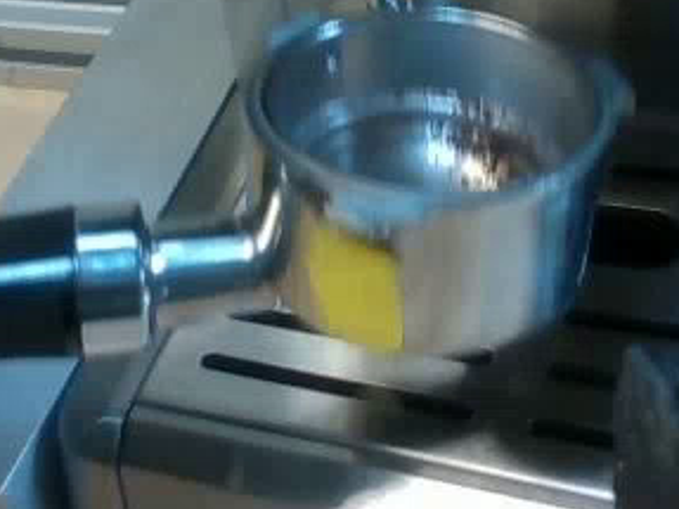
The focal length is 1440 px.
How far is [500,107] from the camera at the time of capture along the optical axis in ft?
0.94

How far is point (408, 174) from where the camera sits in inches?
11.25

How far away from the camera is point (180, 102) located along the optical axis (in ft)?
1.41

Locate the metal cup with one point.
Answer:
[443,192]

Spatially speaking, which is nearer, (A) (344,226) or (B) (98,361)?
(A) (344,226)

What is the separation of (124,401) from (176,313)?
0.277ft

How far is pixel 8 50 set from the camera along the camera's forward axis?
1.759 ft

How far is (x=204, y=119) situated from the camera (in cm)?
42.3

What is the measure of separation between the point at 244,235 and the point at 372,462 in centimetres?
7.6

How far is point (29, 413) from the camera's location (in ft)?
1.16

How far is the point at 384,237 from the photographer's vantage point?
0.802 ft

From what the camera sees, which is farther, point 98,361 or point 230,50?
point 230,50

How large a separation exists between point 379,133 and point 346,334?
1.92 inches

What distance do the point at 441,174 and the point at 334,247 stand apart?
0.140 feet

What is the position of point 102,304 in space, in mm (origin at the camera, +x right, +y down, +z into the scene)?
(-42, 9, 254)

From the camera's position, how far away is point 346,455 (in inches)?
12.59

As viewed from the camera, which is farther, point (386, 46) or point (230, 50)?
point (230, 50)

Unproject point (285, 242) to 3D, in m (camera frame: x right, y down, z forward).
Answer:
(-0.010, -0.002, 0.260)
